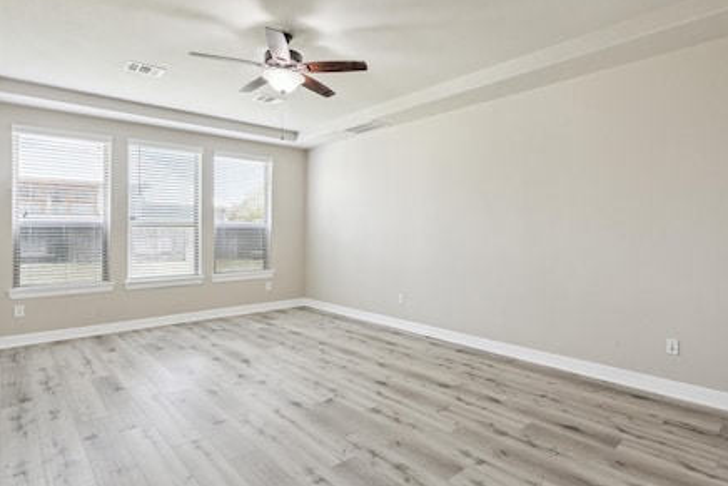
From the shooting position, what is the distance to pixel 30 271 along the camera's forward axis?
4778 mm

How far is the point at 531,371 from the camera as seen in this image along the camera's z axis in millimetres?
3689

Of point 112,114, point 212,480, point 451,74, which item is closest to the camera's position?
point 212,480

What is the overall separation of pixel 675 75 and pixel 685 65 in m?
0.08

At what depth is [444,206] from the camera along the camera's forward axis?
4735mm

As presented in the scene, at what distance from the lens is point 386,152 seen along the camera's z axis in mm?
5475

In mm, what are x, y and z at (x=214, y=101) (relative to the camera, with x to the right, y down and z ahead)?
(-1660, -1600, 4816)

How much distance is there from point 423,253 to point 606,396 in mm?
2432

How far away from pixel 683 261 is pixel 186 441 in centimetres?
356

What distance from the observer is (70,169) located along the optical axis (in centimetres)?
499

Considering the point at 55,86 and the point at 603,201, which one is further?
the point at 55,86

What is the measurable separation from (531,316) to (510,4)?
105 inches

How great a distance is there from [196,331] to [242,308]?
110cm

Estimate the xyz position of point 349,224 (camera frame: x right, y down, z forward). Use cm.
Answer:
(-18, -27, 609)

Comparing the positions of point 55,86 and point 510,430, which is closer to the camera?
point 510,430

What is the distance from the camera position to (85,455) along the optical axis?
245 centimetres

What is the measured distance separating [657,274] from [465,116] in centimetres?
239

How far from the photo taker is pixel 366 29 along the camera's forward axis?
10.0ft

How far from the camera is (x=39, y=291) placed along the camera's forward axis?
4800 millimetres

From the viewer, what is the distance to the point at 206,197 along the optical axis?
594 centimetres

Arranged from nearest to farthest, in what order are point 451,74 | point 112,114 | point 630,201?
point 630,201 → point 451,74 → point 112,114

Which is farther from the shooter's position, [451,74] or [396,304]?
[396,304]

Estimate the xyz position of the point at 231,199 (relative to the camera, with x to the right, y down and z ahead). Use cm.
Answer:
(-189, -64, 623)
